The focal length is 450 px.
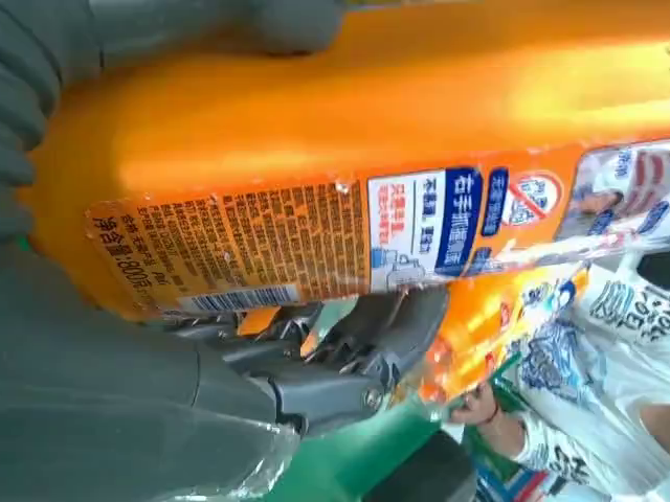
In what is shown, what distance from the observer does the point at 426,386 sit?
0.513 metres

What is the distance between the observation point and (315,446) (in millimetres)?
520

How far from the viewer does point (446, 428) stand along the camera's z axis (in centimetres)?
82.2

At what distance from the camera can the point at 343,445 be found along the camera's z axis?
22.47 inches

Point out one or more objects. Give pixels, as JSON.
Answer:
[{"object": "bottle", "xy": [422, 136]}]
